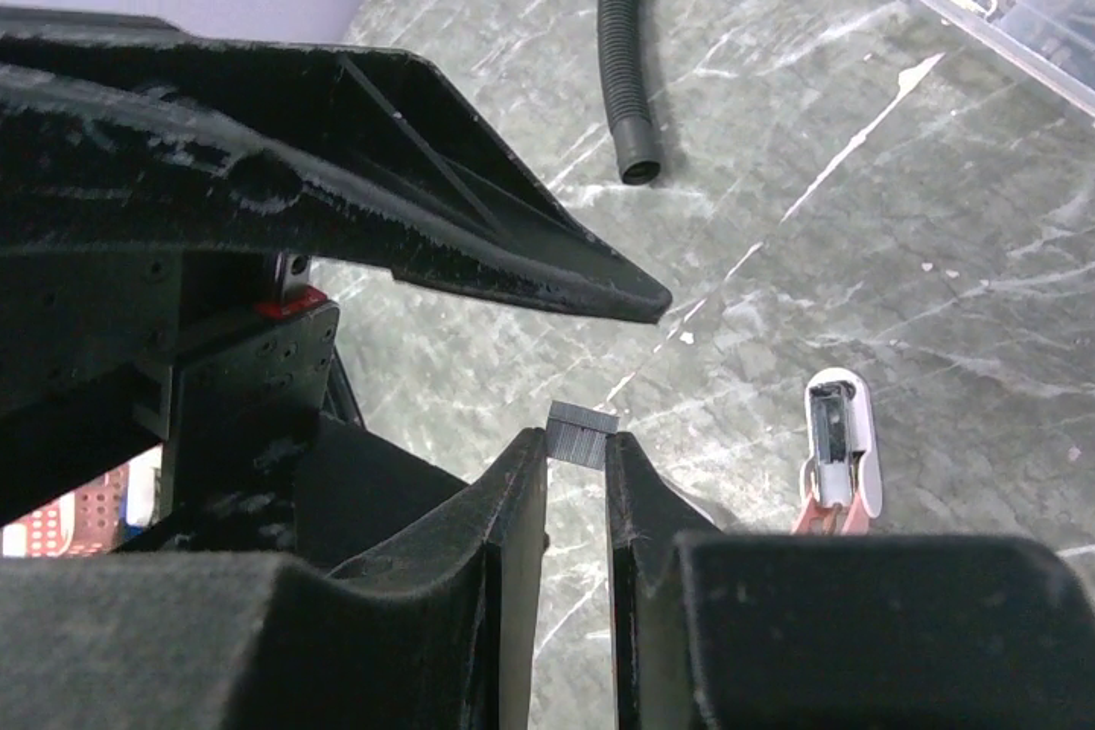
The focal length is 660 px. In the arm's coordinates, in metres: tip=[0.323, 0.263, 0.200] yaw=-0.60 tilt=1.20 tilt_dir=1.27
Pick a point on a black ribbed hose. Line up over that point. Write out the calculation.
Black ribbed hose: at (631, 125)
Where the gripper would land: (579, 444)
Offset right in the picture ≈ -0.096 m (measured parallel to the ground, though from here the point appears right of the landing spot)
Offset up in the picture ≈ 0.197 m
Picture right, in the arm's axes = (cos(yaw), sin(yaw)) = (cos(-0.60), sin(-0.60)) = (0.825, -0.565)
Picture up, in the arm's axes = (-sin(yaw), cos(yaw)) = (0.565, 0.825)
Move = offset right × picture right + offset up × picture up = -0.096 × (0.825, -0.565) + 0.197 × (0.565, 0.825) = (0.032, 0.217) m
Target = tip + move = (0.323, 0.263) + (0.032, 0.217) = (0.355, 0.480) m
Length of the move = √(0.032² + 0.217²) = 0.219 m
Lined up already (within 0.02 m)? 0.219 ≥ 0.02, so no
